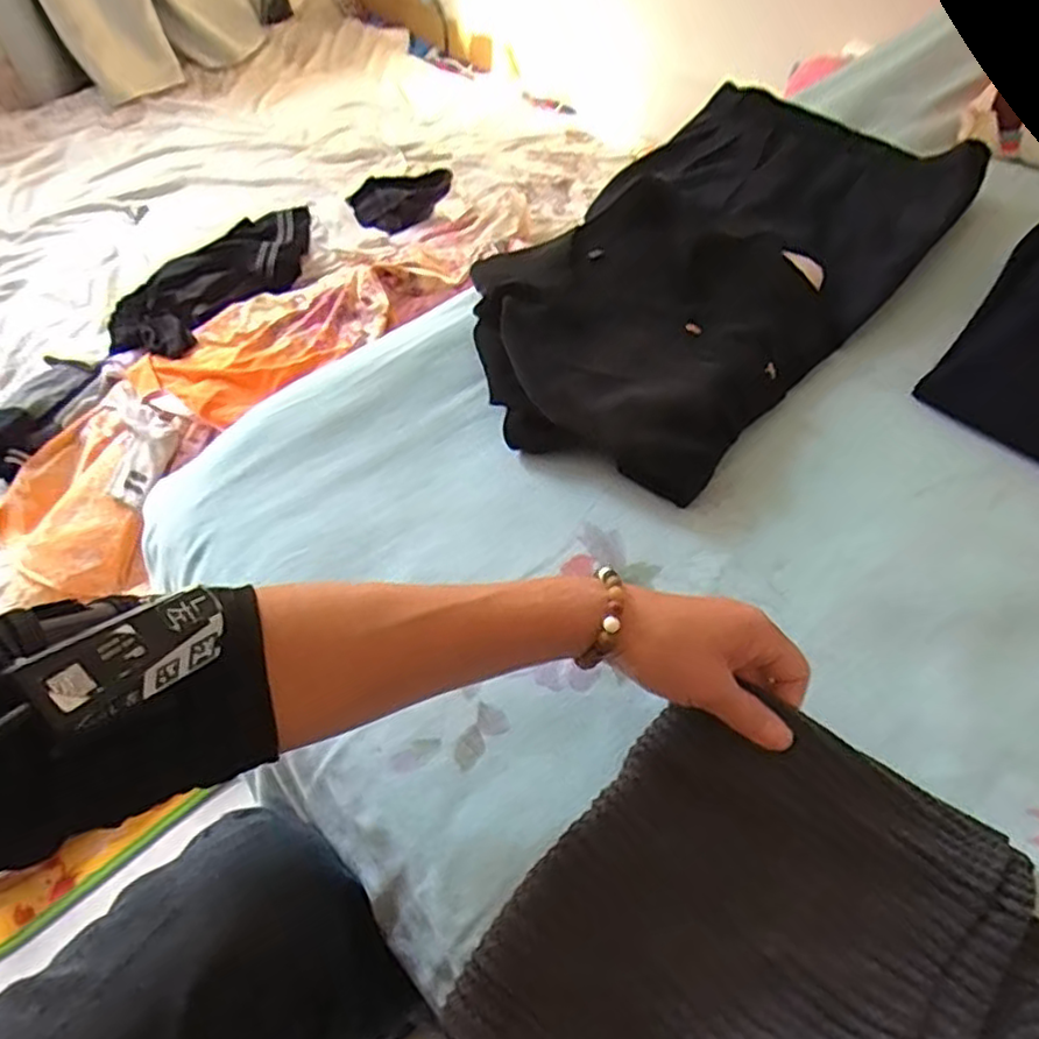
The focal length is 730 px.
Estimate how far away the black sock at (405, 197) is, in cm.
149.7
